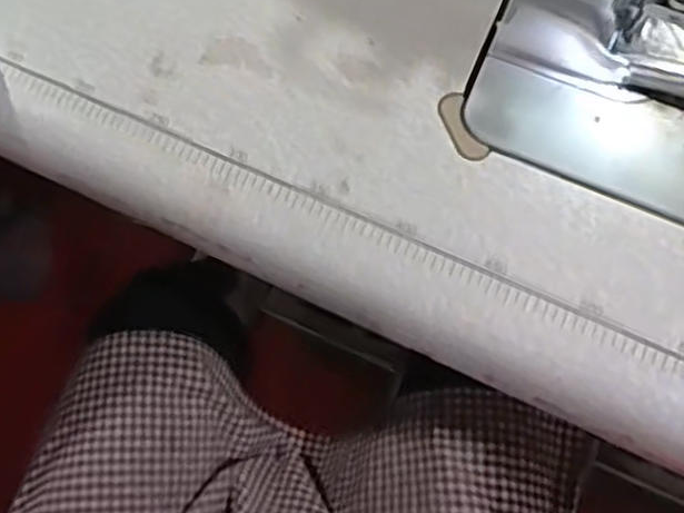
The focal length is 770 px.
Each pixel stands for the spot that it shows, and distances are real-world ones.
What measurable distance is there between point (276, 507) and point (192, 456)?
0.228ft

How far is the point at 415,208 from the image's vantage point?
0.42m

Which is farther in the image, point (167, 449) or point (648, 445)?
point (167, 449)

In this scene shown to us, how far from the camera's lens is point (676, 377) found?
0.41 meters

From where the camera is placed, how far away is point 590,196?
0.43 metres

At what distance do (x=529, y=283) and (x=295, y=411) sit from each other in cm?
74.1

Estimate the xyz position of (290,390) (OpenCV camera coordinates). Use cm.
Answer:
(-7.7, 18.6, 111.1)

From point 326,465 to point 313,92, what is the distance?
1.078 feet

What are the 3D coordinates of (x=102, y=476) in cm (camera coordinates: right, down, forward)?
(-16.5, 15.0, 52.5)

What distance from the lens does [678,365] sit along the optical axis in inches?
16.30

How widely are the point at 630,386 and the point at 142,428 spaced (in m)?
0.31

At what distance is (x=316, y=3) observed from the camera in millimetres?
448

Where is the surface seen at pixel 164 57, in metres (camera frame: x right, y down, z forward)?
(-0.105, -0.117, 0.433)

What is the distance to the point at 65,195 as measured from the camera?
1177 millimetres

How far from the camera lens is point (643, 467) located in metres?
1.13

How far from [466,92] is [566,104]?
2.14 inches

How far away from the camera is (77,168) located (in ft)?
1.41

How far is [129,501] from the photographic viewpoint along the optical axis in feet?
1.72

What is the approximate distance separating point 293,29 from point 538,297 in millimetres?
202

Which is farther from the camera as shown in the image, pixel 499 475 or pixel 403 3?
pixel 499 475

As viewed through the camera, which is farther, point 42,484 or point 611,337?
point 42,484
